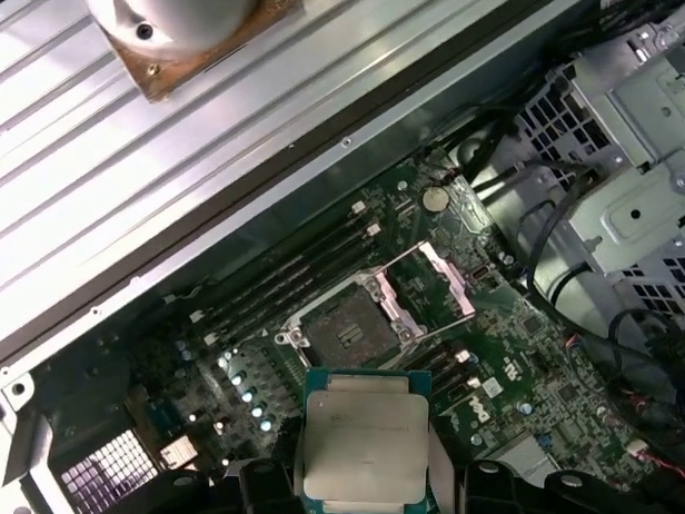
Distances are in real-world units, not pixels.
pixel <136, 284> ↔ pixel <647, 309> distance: 36.8 cm
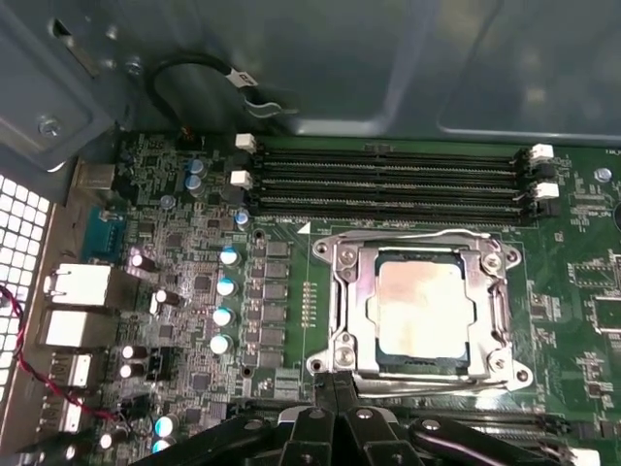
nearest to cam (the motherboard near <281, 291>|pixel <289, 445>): Pixel <289, 445>
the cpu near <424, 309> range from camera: 17.6 cm
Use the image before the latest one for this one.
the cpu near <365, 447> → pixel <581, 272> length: 27.2 cm
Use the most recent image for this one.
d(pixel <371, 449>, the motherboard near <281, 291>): 10.0 cm
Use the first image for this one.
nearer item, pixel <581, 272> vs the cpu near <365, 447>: The cpu near <365, 447>
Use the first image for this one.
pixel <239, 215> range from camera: 19.9 cm
